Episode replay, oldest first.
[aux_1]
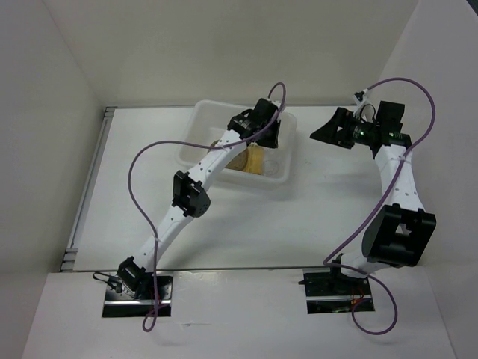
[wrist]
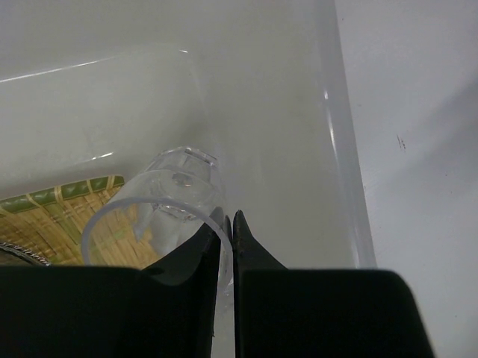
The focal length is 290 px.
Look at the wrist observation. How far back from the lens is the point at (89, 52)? 7.6 in
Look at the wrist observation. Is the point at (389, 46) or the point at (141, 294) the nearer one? the point at (141, 294)
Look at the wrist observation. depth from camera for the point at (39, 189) 7.9 in
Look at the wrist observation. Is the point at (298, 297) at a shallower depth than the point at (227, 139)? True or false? true
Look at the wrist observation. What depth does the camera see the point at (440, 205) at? 12.2 in
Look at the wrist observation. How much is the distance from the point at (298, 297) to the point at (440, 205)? 13.7 in
